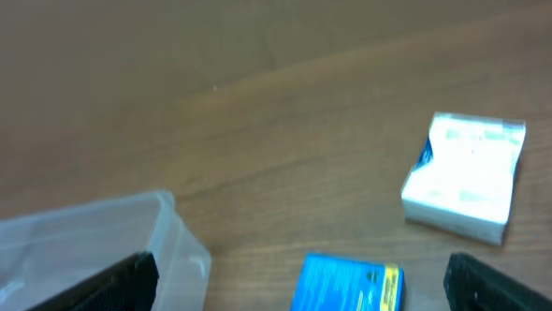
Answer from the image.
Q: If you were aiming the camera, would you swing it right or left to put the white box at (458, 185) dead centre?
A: right
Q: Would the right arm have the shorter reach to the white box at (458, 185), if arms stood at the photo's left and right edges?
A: yes
